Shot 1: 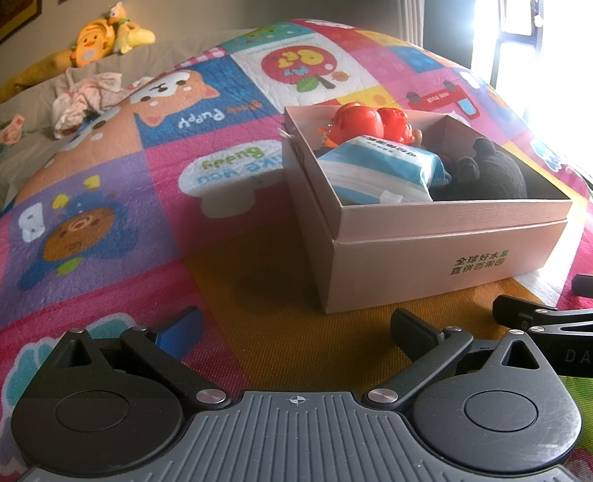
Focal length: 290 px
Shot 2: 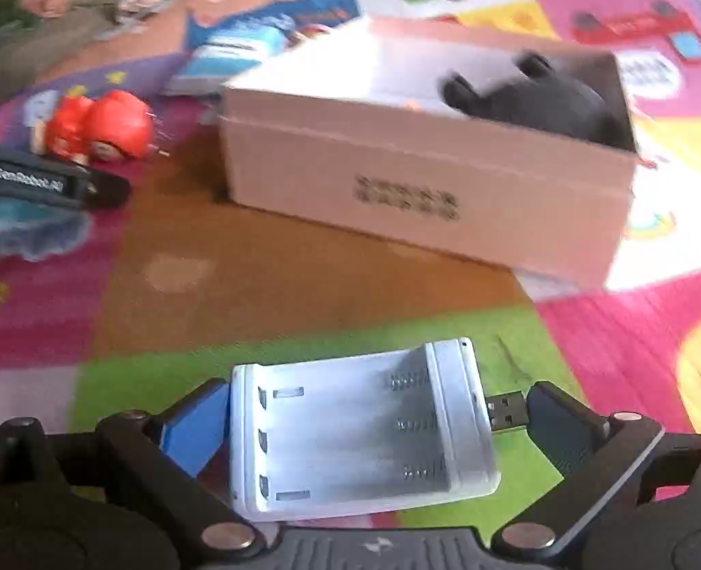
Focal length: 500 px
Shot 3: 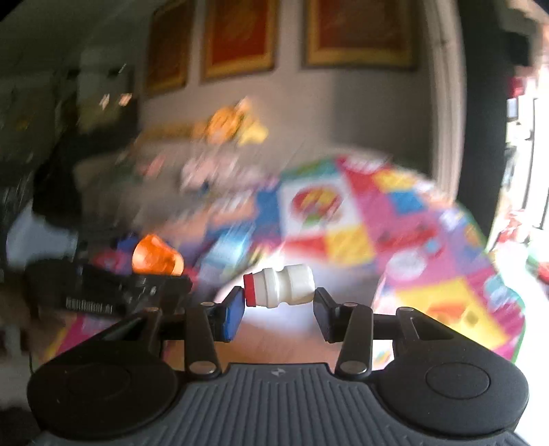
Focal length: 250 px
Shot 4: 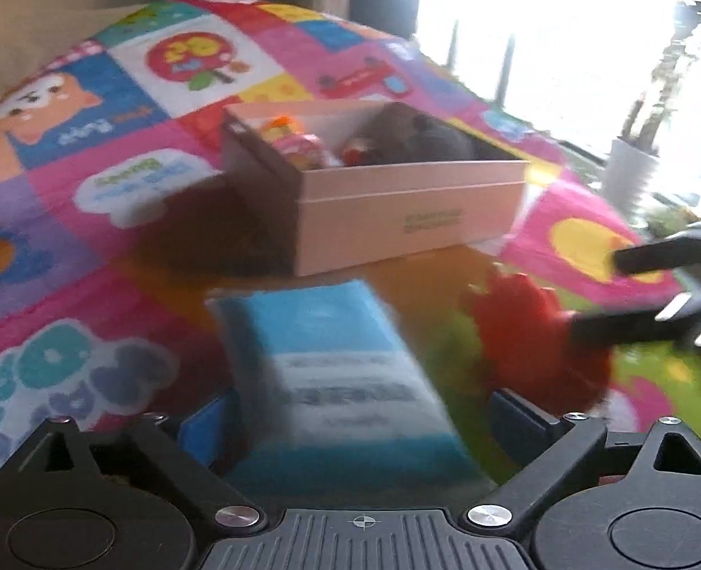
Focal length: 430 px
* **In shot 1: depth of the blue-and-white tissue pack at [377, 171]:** 16.5 centimeters.
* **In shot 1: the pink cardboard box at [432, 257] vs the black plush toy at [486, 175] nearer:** The pink cardboard box.
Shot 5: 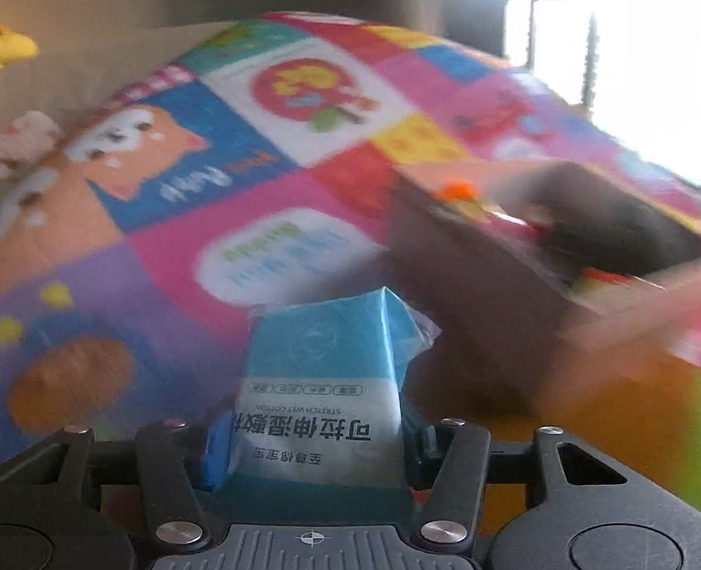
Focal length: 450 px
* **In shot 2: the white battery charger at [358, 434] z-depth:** 11.8 centimeters.
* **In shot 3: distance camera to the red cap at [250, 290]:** 13.3 centimeters.
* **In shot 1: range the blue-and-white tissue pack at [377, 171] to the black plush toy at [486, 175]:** 8.4 centimeters.
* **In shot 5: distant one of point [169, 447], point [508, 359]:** Point [508, 359].
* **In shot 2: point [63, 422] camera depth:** 16.8 centimeters.
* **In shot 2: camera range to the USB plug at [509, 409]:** 11.8 centimeters.
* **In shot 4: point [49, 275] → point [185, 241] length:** 10.2 centimeters.
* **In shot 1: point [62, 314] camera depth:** 14.3 centimeters.
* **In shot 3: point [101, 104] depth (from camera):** 203.4 centimeters.
